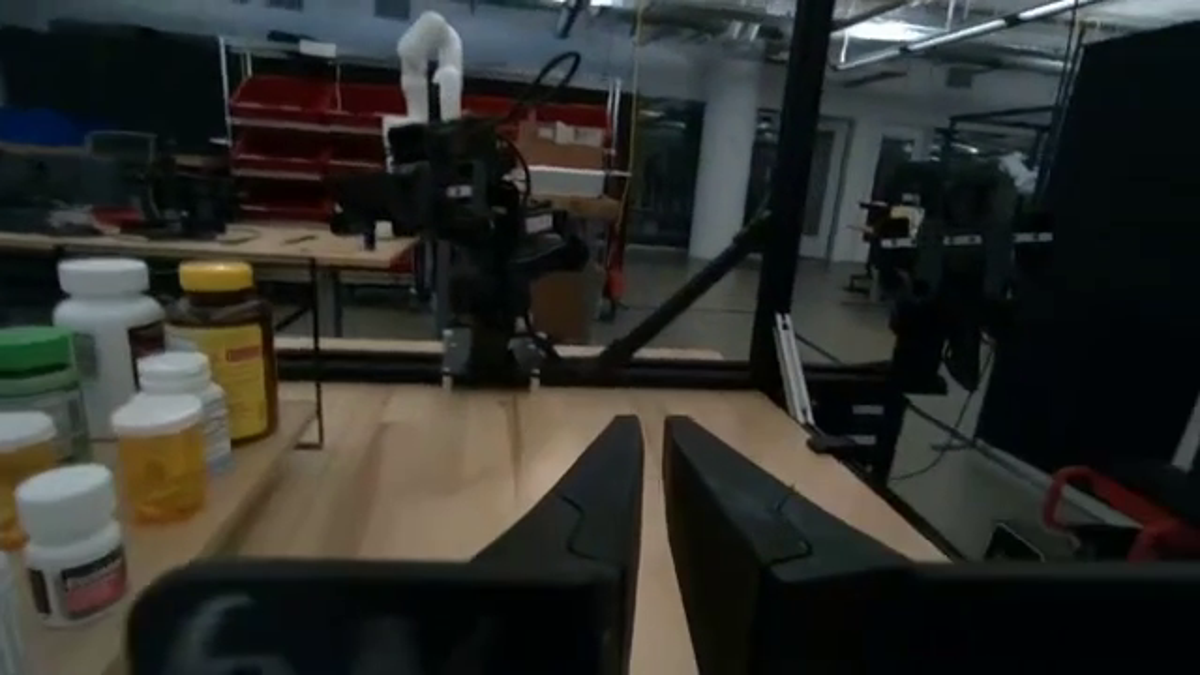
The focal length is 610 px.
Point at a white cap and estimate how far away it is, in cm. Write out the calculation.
Location: (68, 495)
Edge pixels: (60, 470), (73, 538)
Size in pixels = √((73 − 60)² + (538 − 470)²) = 69 px
Actual size ≈ 3.3 cm
Distance = focal length × actual size ÷ size in pixels = 610 × 3.3 ÷ 69 = 29.2 cm
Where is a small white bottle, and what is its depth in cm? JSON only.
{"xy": [109, 312], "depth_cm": 44.1}
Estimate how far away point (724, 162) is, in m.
4.987
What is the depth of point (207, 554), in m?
0.352
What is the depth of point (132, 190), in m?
2.768
